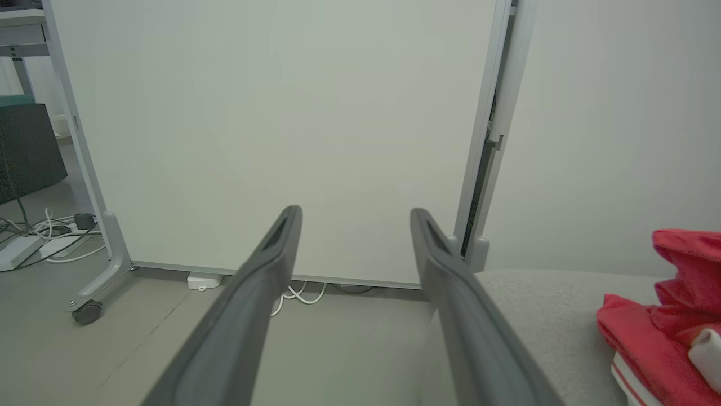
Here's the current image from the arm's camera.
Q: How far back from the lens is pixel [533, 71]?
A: Close to 0.540 m.
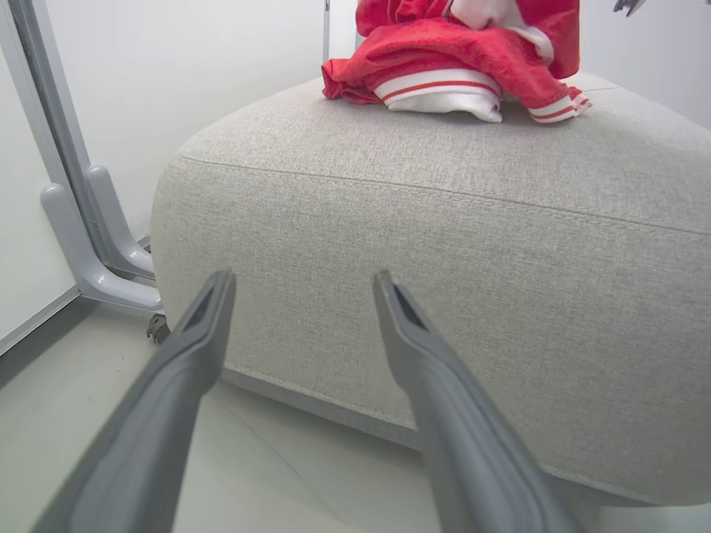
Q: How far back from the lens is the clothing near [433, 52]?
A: Close to 0.275 m.
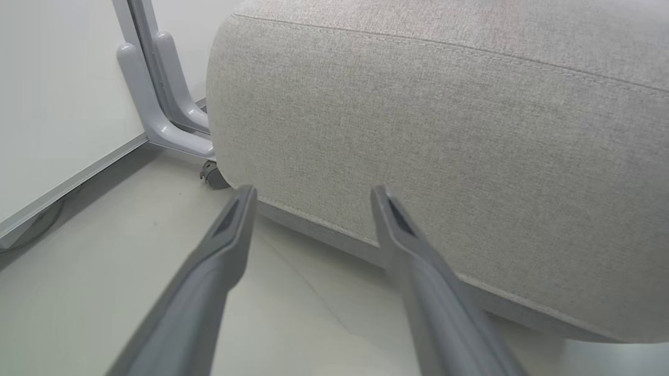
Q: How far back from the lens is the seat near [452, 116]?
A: Close to 0.231 m.
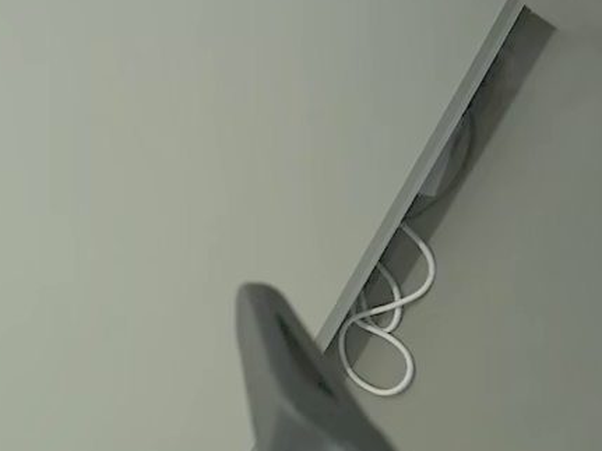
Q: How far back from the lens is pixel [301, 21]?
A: Close to 0.714 m.
